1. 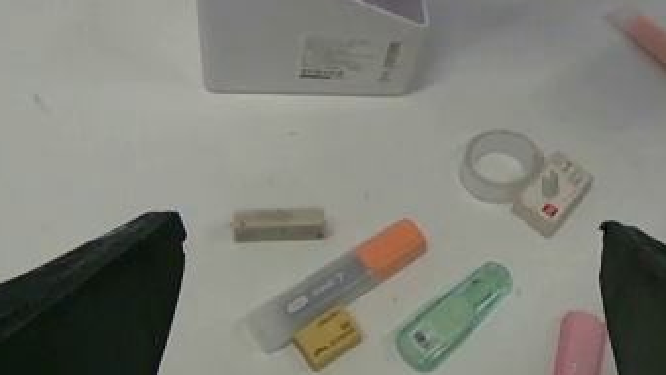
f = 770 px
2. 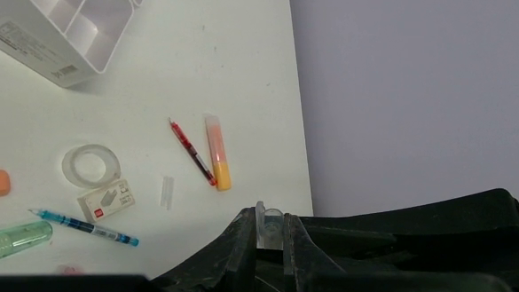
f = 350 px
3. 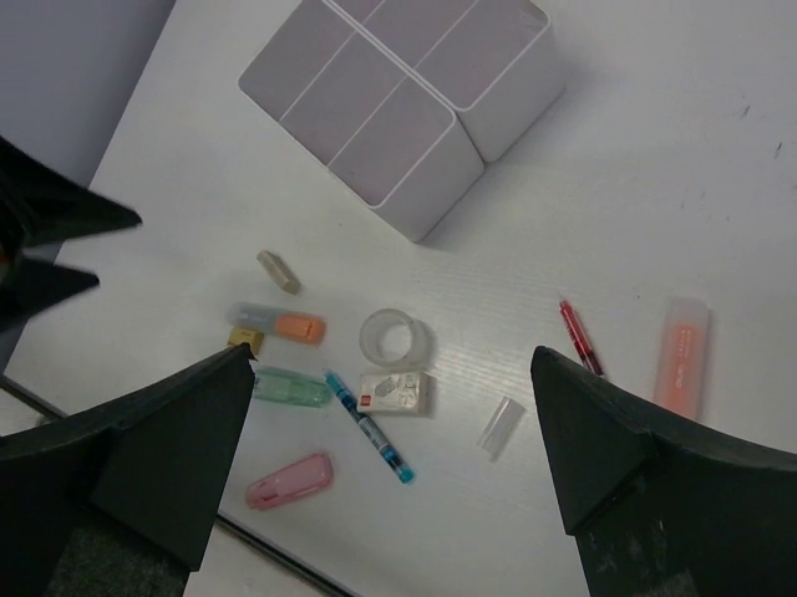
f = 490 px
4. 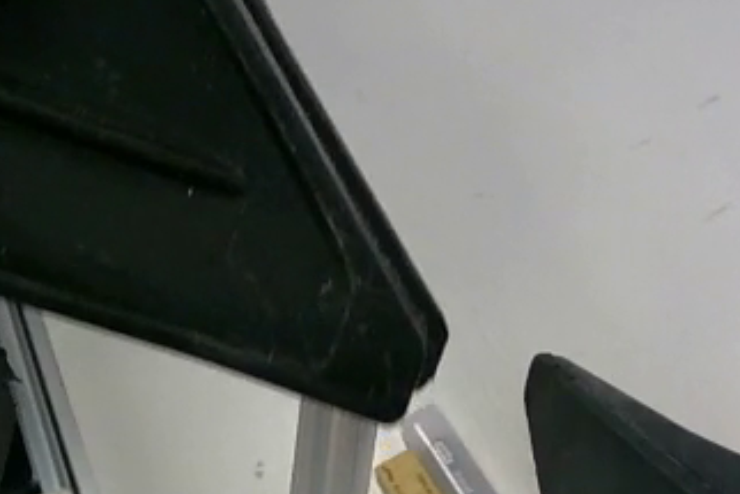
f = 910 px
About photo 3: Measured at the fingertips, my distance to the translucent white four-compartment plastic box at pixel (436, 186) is 0.258 meters.
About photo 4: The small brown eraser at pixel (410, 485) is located 0.310 meters from the end effector's fingertips.
